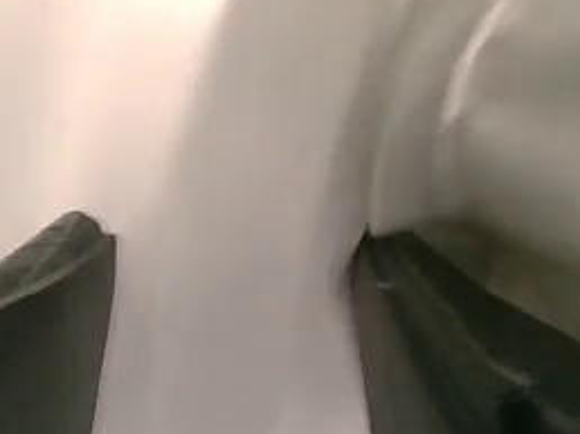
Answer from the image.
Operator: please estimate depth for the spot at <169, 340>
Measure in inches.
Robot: about 9in
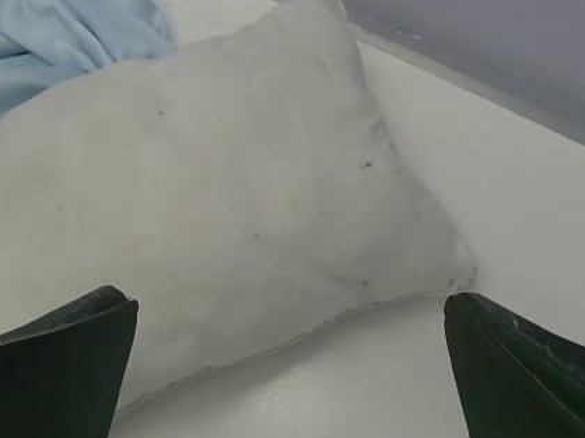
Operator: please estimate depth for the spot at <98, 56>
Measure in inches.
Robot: about 24in
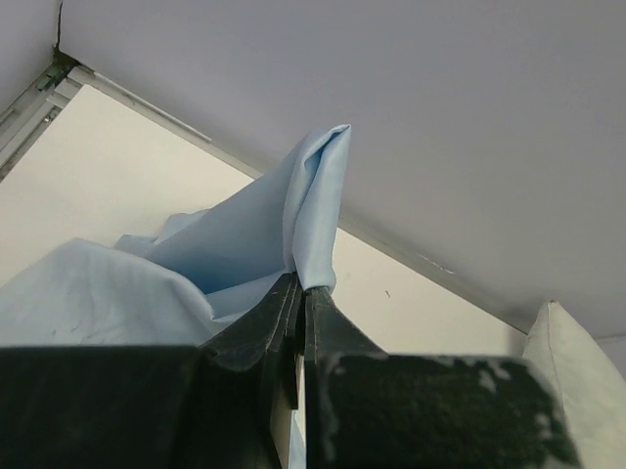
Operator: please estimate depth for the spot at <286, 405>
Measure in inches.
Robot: about 3in
